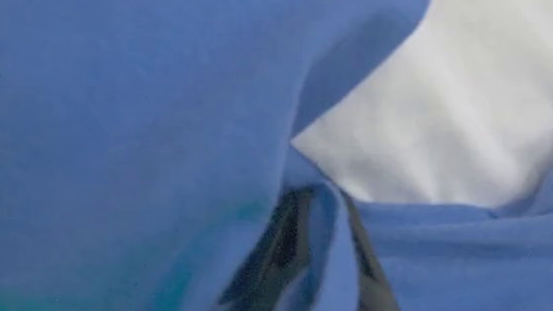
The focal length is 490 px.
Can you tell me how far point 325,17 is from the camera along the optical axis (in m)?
0.099

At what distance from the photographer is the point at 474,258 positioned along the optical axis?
11.5 centimetres

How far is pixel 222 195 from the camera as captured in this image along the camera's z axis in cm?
8.8

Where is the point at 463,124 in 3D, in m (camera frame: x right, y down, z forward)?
(0.045, -0.008, 0.117)

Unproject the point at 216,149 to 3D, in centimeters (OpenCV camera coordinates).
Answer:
(-1.1, -0.1, 8.9)

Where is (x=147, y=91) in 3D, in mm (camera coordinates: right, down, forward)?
(-23, -12, 90)

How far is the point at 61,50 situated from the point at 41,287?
0.040m

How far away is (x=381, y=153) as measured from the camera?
0.362ft

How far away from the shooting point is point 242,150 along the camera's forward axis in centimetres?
8.9

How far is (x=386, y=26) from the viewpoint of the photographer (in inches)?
4.21

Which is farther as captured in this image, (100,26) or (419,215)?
(419,215)

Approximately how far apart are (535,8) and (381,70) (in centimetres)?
5.8

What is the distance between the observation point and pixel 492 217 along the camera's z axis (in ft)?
0.396

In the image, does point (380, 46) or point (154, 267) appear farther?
point (380, 46)

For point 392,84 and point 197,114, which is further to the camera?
point 392,84

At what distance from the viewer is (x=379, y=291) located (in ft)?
0.240

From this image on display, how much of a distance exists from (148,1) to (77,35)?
14mm

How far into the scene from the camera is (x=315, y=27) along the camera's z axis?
0.097 metres

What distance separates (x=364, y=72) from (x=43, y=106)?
0.213ft

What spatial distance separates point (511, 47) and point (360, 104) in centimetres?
5.1
